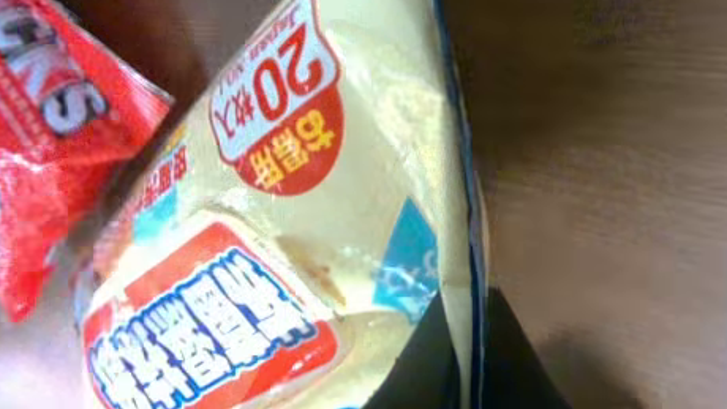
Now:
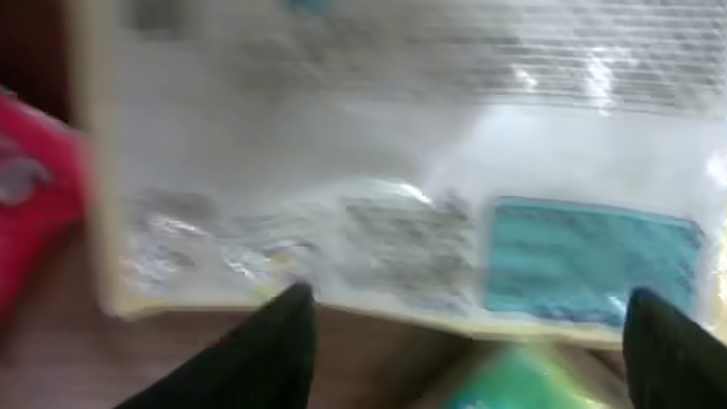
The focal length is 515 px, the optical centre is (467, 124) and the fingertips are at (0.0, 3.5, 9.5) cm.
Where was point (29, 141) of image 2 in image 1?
[87, 65]
